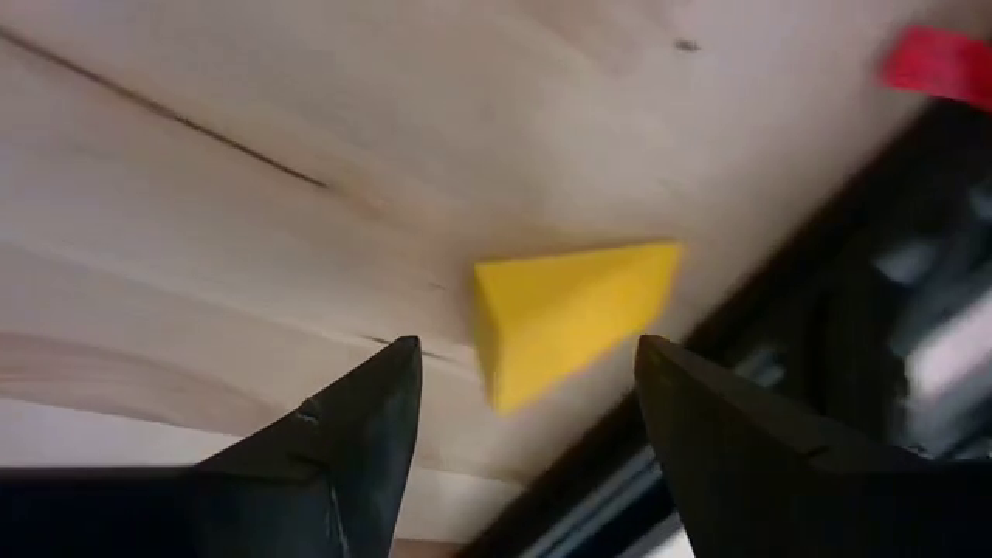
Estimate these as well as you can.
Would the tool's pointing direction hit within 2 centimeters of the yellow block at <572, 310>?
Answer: Yes
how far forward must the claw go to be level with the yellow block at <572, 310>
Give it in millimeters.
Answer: Approx. 21 millimeters.
